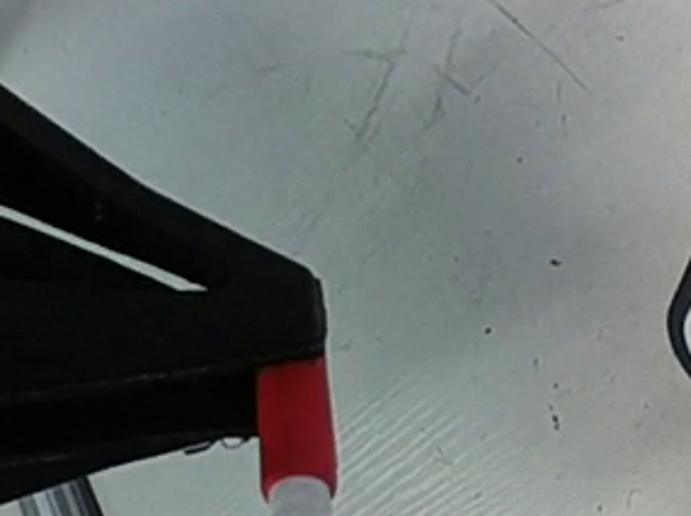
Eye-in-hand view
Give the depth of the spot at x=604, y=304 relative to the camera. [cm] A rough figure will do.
Roughly 27 centimetres from the viewpoint.
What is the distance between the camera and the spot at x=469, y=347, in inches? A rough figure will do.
11 inches.
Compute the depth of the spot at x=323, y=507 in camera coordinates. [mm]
111 millimetres from the camera.
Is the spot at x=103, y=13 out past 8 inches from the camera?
yes
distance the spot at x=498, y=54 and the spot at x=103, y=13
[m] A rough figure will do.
Approximately 0.23 metres.
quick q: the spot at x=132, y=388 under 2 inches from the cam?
no
